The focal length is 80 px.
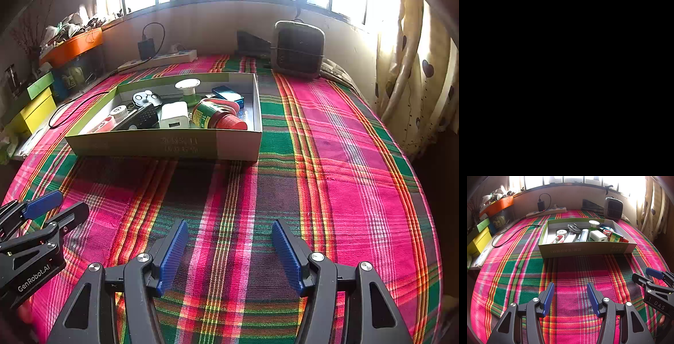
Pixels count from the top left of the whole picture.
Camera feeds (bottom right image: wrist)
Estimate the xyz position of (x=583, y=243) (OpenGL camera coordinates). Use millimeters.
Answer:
(24, 37, -141)

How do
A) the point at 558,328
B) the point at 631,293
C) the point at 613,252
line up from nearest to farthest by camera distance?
the point at 558,328, the point at 631,293, the point at 613,252

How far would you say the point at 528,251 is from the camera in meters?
0.184

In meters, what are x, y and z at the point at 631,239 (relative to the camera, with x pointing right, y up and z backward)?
(0.176, 0.072, -0.172)

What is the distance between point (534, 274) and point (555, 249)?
62mm

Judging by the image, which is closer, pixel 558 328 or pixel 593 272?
pixel 558 328

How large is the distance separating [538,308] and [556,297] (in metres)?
0.050

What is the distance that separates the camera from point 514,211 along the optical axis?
408 millimetres

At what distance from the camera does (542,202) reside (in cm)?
35.7

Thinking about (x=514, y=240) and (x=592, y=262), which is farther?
(x=514, y=240)

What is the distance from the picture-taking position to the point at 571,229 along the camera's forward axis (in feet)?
0.684

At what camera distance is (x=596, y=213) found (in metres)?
0.422

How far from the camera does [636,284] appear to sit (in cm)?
12.0

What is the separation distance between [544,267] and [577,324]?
0.389 feet

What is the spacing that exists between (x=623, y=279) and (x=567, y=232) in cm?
19.7

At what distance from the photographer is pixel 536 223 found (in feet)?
1.028

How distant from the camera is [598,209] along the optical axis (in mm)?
433
